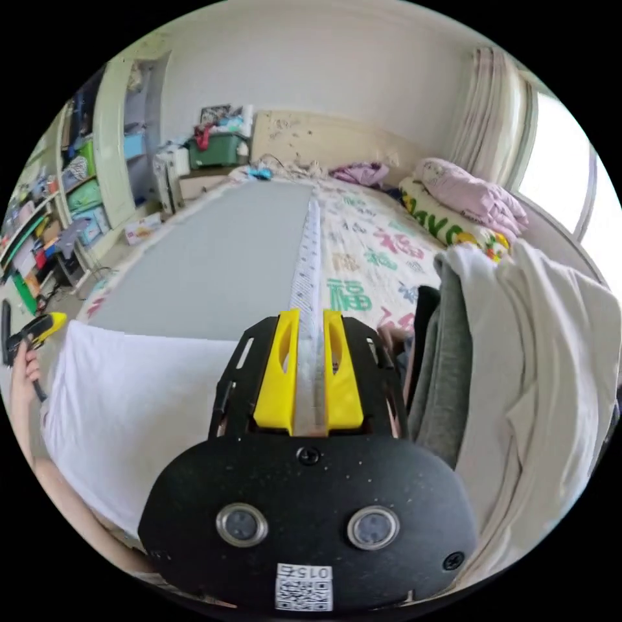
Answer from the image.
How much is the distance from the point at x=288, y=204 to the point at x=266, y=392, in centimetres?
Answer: The direct distance between the point at x=288, y=204 and the point at x=266, y=392 works out to 89.7 centimetres.
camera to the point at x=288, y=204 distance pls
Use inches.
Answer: Relative to the camera, the point at x=288, y=204 sits at a depth of 30.3 inches.
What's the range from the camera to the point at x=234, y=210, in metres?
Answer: In camera coordinates, the point at x=234, y=210 has a depth of 0.659 metres.
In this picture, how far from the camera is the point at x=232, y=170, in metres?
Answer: From the lens, the point at x=232, y=170 is about 1.283 metres away.
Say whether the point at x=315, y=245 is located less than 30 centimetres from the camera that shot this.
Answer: No.
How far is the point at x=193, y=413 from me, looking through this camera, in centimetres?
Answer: The depth of the point at x=193, y=413 is 20.4 centimetres.
